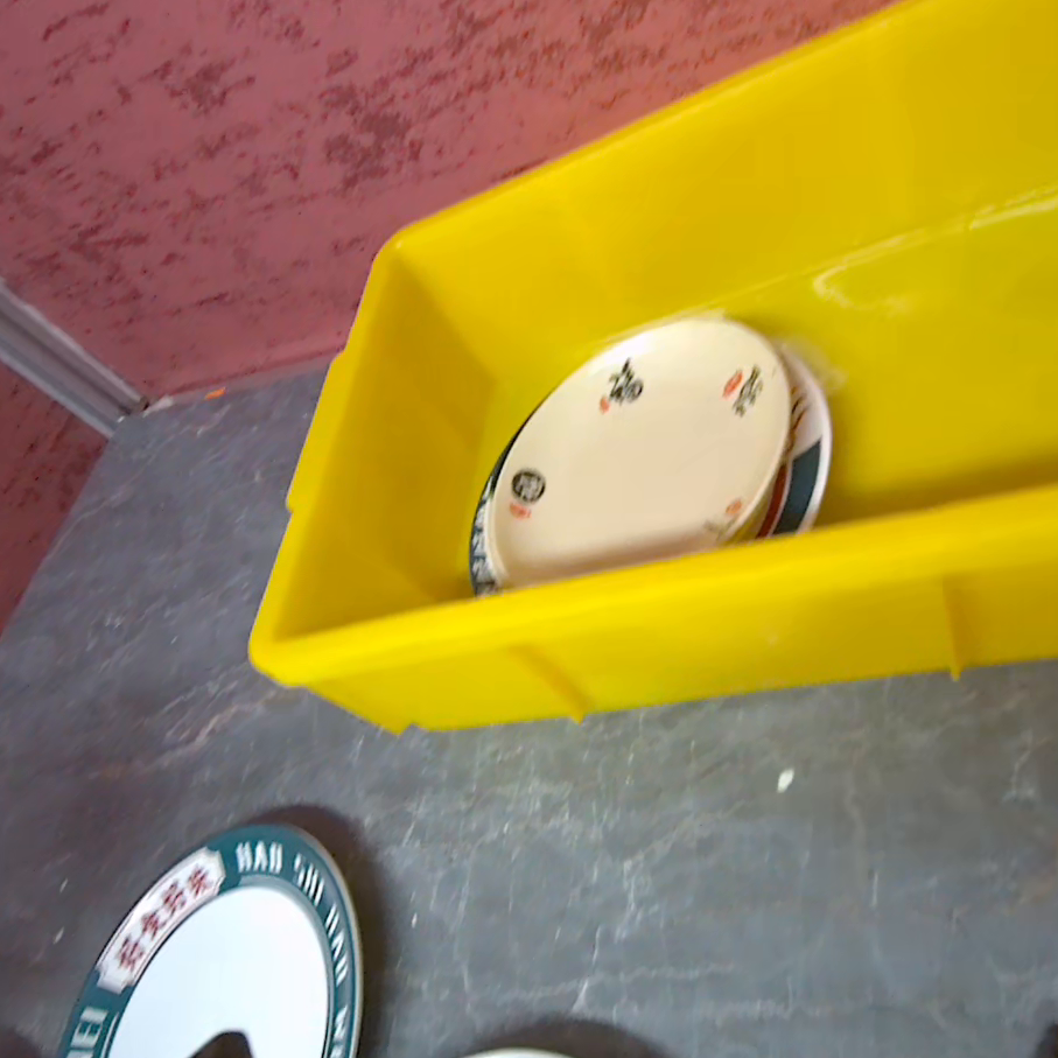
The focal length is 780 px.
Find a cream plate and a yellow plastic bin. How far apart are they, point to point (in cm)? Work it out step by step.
Cream plate: at (639, 466), depth: about 38.0 cm
Yellow plastic bin: at (1036, 194), depth: about 35.6 cm
Gap across the image: about 21.1 cm
Depth gap = 38.0 - 35.6 = 2.4 cm
Total distance = sqrt(gap across the image^2 + depth gap^2) = sqrt(21.1^2 + 2.4^2) = 21.2 cm
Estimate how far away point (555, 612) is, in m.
0.251
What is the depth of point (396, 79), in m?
0.428
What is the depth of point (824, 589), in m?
0.224
